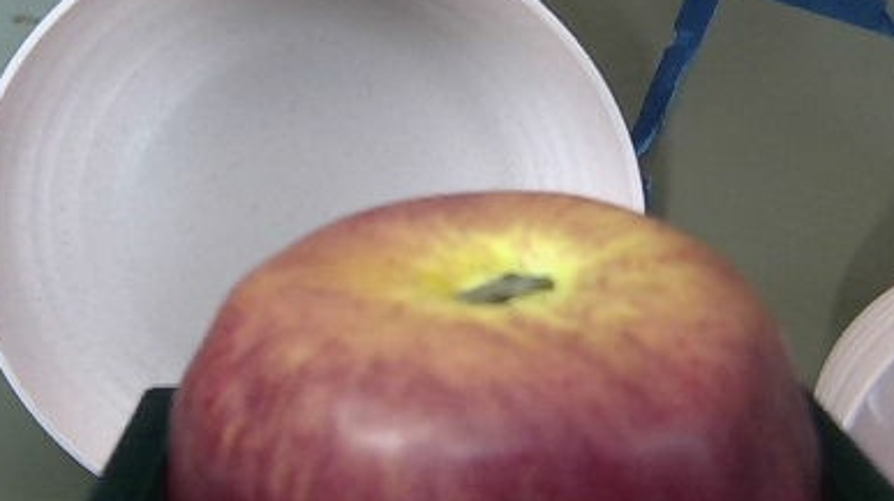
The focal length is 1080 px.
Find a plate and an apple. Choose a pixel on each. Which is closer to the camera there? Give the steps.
Plate: pixel (264, 77), depth ≈ 31.7 cm
Apple: pixel (495, 458), depth ≈ 10.9 cm
Compare the depths: 10.9 < 31.7
Closer: apple
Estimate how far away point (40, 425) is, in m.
0.324
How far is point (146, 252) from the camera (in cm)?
33.1
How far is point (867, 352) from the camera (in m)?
0.313
